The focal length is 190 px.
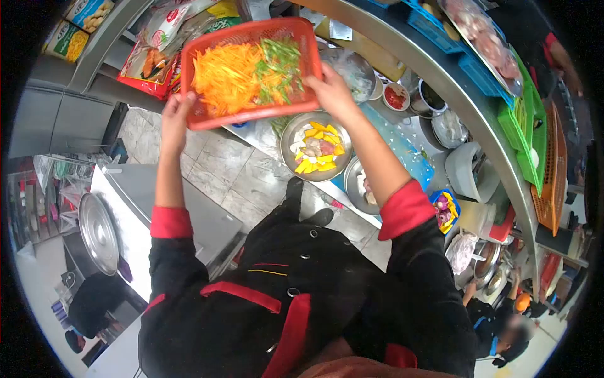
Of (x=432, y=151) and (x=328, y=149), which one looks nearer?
(x=328, y=149)

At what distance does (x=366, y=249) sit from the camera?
1.590 meters

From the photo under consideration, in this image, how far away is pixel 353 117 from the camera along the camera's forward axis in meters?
0.312

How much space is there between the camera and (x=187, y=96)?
30.9 cm

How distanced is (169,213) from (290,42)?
0.462m

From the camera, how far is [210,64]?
33.0 cm

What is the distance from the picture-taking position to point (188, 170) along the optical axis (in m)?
1.448

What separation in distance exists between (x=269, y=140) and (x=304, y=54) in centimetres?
32.0

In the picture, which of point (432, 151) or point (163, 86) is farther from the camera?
point (432, 151)

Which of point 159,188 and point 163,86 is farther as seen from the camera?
point 163,86

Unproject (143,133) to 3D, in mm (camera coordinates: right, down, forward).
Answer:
(-1618, -561, 1385)

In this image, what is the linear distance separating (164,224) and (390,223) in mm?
434

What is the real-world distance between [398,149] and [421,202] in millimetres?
391

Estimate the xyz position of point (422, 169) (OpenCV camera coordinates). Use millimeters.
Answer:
(447, -75, 637)

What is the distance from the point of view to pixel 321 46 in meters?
0.579

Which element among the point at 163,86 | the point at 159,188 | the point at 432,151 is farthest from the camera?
the point at 432,151

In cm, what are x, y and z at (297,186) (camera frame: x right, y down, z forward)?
(-5.5, -2.3, 143.1)

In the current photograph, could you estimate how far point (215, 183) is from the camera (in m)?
1.493

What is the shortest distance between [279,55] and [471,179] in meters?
0.723

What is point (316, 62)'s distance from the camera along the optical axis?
32.1cm

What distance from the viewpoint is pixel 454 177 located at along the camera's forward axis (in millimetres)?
611

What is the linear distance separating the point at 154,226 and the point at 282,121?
49.1cm

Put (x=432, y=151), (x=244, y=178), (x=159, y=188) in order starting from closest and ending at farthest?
(x=159, y=188), (x=432, y=151), (x=244, y=178)
